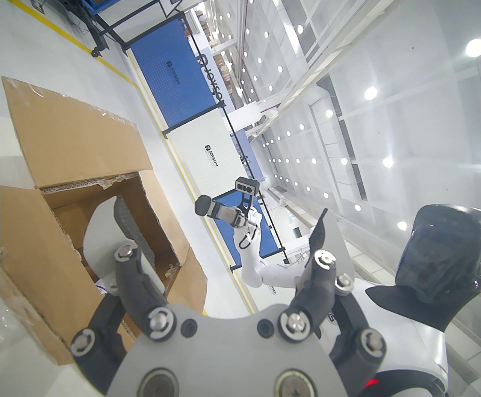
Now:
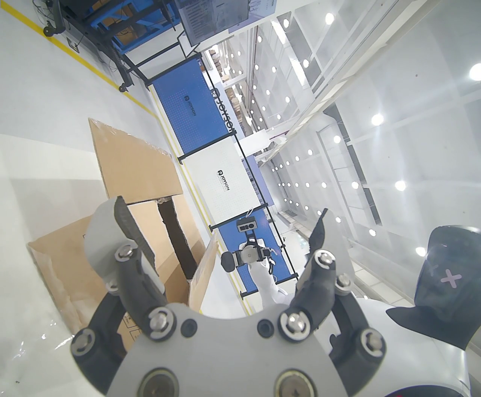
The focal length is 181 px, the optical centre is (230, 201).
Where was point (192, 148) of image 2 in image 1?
[177, 121]
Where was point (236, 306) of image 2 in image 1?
[226, 280]
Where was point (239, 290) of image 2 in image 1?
[228, 264]
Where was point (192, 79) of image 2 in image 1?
[175, 42]
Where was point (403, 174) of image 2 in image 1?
[391, 151]
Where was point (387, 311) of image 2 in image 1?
[367, 290]
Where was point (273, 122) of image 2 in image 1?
[265, 93]
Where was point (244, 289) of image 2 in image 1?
[233, 263]
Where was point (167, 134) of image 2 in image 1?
[149, 105]
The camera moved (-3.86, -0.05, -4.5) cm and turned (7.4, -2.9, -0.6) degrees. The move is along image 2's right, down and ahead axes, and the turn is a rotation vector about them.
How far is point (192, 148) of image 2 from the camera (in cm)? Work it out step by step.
Same point in image 1: (177, 121)
Lens distortion: small
Without the rotation = (177, 121) rotated by (-7.4, 2.9, 0.6) degrees = (190, 148)
Parallax in x = 190 - 192 = -2 px, too small to triangulate
Estimated depth ≈ 329.4 cm
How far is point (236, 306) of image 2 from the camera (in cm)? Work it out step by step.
Same point in image 1: (226, 280)
Lens distortion: small
Without the rotation = (226, 280) rotated by (-7.4, 2.9, 0.6) degrees = (234, 310)
Parallax in y = 310 - 306 = 4 px, too small to triangulate
Estimated depth ≈ 307.8 cm
